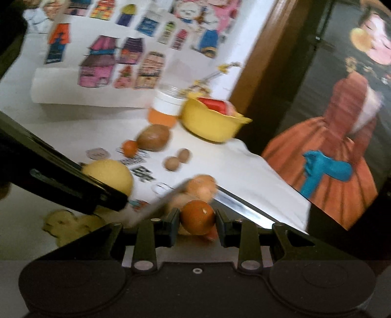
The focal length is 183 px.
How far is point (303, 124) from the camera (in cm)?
68.2
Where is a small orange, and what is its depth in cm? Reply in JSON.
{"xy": [197, 217], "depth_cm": 14.1}
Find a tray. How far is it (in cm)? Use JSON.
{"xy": [242, 208], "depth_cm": 29.5}
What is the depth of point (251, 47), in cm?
53.5
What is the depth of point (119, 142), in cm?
33.1
